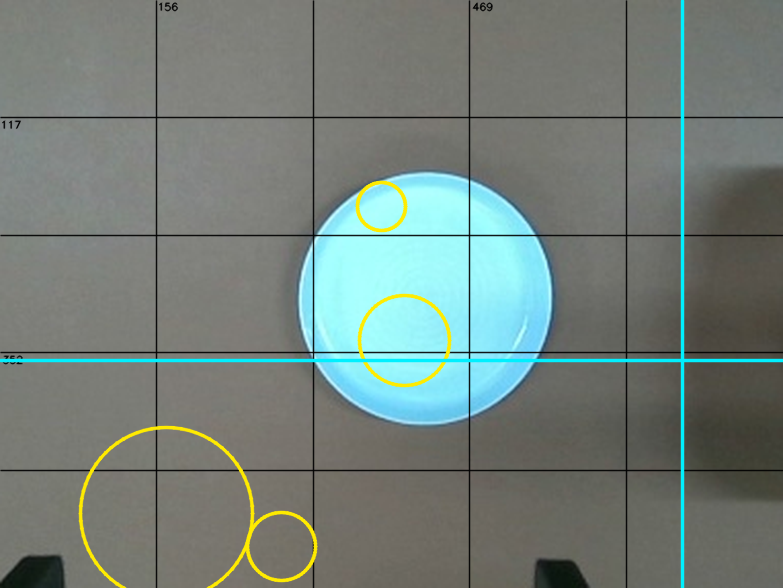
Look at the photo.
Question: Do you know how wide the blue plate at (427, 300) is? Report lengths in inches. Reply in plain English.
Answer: 7.4in

